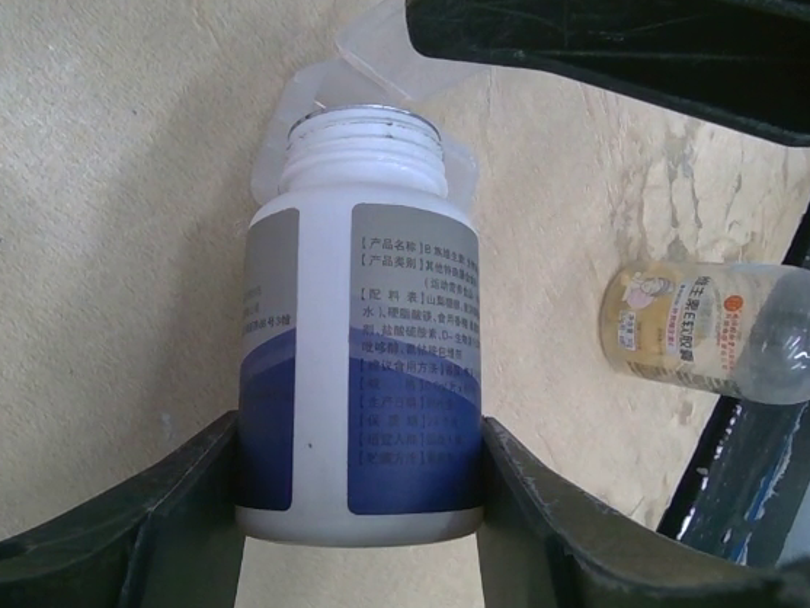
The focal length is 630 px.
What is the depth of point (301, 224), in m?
0.117
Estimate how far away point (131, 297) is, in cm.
15.0
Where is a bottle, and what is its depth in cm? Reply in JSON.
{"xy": [748, 332], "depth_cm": 21.4}
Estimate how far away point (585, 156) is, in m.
0.245
